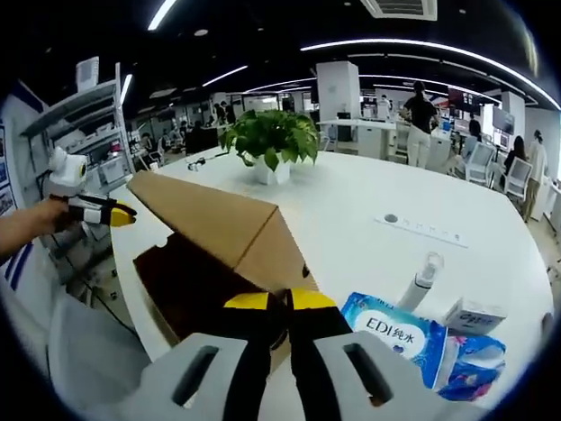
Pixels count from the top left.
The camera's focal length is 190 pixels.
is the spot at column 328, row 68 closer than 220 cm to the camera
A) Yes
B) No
B
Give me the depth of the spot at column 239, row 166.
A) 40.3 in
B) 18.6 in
A
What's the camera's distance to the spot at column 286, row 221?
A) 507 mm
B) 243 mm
A
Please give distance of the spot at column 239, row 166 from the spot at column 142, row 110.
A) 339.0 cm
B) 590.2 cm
B
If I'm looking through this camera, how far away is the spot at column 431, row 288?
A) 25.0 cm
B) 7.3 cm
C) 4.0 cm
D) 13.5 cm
A
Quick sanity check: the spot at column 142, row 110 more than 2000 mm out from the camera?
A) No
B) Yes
B
